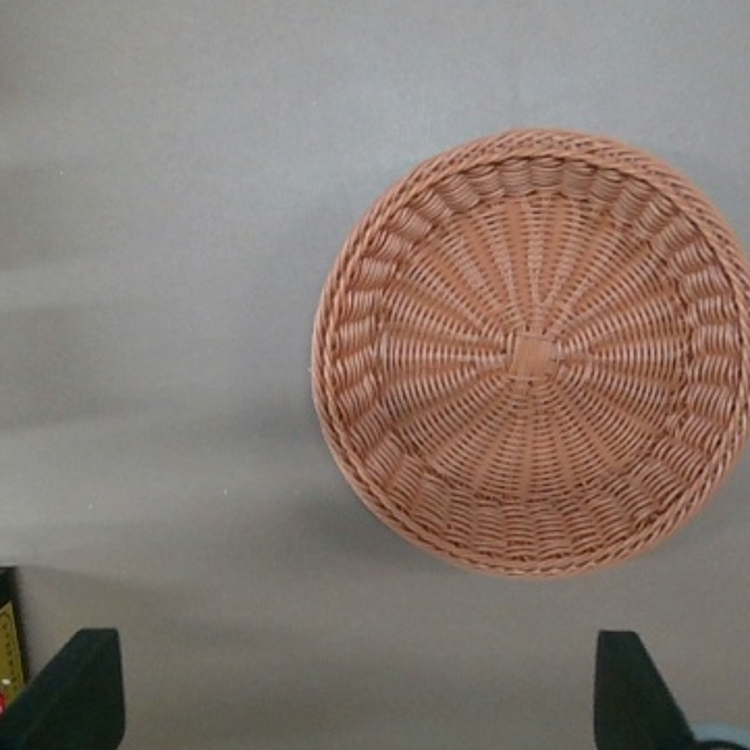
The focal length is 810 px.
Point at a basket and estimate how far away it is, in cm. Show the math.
Pixel: (541, 323)
Edge pixels: (528, 573), (550, 131)
Apparent size = √((550 − 528)² + (573 − 131)²) = 443 px
Actual size ≈ 28.8 cm
Distance from the camera = focal length × actual size / apparent size = 810 × 28.8 / 443 = 52.7 cm
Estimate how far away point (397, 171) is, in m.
0.554
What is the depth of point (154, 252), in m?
0.567
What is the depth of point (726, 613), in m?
0.604
